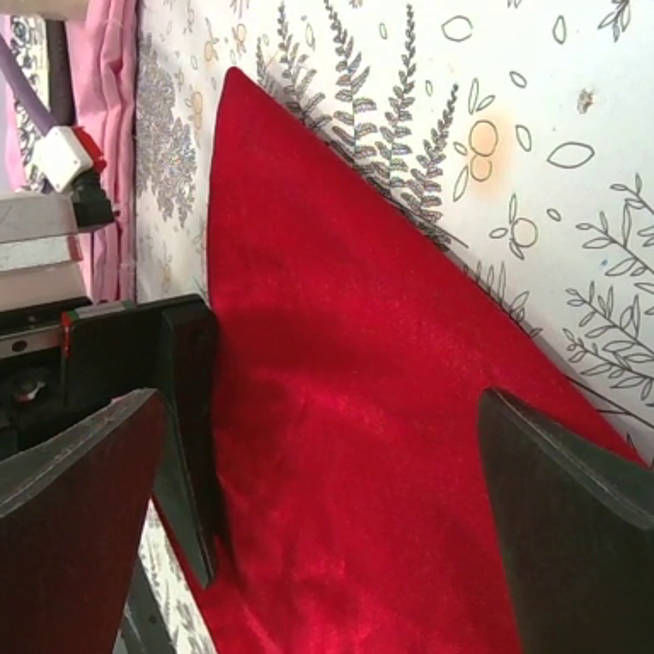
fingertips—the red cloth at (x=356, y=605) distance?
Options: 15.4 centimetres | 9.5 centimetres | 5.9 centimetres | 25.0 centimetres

9.5 centimetres

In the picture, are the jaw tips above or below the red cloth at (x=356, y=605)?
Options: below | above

above

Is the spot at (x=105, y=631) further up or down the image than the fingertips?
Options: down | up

down

